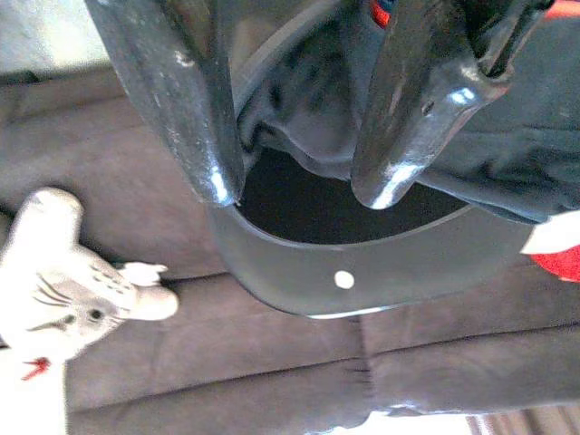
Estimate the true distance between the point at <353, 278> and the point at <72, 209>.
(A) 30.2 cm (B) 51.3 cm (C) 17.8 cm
B
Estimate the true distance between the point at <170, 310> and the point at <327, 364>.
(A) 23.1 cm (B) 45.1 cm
B
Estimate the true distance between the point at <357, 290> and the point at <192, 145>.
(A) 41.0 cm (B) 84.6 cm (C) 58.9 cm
A
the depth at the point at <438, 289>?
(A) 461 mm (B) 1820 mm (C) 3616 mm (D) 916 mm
A
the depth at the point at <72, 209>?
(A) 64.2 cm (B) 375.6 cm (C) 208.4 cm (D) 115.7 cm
A
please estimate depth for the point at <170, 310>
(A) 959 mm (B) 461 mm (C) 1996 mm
A
